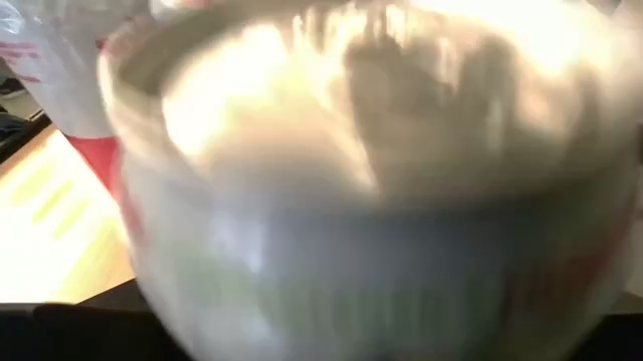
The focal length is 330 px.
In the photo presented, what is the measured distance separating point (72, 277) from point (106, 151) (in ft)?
0.865

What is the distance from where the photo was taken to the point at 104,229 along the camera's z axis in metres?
0.365

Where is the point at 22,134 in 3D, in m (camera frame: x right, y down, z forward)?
(-0.454, -0.073, 0.486)

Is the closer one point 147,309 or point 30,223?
point 147,309

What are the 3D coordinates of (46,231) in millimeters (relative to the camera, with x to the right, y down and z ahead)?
(-318, 56, 369)

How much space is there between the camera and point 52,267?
1.095ft

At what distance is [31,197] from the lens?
1.342 feet

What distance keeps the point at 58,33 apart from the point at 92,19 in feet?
0.038

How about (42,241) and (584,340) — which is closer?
(584,340)

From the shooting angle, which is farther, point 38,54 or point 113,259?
point 113,259

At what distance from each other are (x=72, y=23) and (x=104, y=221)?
0.331 metres

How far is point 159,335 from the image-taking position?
2.20 inches

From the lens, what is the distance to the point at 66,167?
445 mm

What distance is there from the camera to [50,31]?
0.349 ft

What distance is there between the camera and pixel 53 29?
0.107 metres

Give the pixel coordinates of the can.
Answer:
(363, 181)

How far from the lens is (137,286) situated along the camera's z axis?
0.063m
